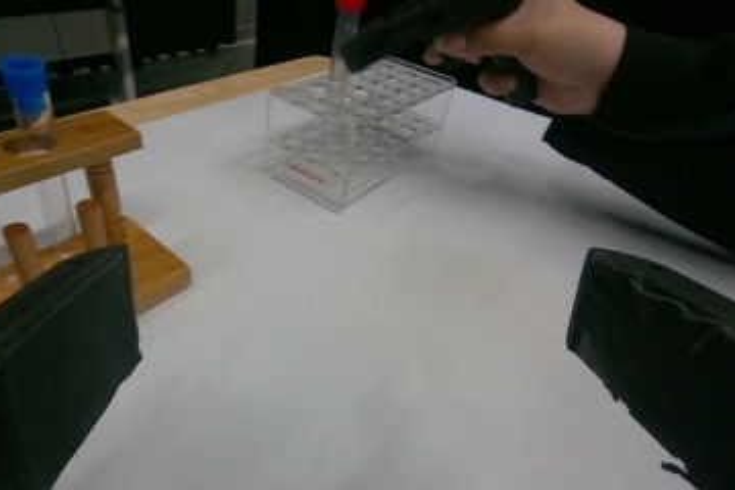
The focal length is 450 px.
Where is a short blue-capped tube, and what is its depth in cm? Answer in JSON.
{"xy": [23, 68], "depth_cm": 18.1}
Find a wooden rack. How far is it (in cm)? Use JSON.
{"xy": [94, 137], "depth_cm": 21.4}
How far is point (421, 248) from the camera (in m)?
0.32
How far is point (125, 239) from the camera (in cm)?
26.6
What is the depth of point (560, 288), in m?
0.30
